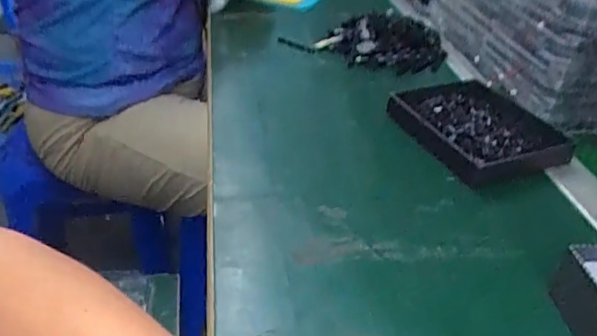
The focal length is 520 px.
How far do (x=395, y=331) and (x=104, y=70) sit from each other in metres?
0.587

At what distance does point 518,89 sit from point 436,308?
1.016ft

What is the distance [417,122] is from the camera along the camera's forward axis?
53.2 cm

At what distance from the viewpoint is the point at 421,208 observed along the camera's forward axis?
0.430 metres

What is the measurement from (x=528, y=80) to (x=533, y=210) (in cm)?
17.3

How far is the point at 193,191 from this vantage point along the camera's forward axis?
768 millimetres

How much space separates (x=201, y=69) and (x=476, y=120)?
0.522 m

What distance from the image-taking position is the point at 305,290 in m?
0.342

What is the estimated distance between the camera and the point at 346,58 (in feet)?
2.225

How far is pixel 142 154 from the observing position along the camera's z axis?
2.449 feet

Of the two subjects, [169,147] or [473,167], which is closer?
[473,167]

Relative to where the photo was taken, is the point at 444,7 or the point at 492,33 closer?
the point at 492,33

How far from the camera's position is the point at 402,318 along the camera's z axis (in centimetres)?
33.1

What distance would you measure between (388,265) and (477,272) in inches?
2.44

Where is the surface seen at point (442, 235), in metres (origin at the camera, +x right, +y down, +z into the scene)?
(0.110, 0.051, 0.402)

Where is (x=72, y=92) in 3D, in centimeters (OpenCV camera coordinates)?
(-34.9, -11.7, 79.7)

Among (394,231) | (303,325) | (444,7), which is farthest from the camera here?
(444,7)

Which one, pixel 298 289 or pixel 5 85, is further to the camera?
pixel 5 85

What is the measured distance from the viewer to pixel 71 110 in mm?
781

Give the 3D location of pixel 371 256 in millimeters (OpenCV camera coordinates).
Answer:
(53, 64, 380)

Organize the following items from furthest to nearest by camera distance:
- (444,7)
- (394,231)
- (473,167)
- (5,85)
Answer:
(5,85) > (444,7) > (473,167) > (394,231)

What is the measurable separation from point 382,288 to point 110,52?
20.99 inches

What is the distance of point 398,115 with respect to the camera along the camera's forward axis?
0.545 metres
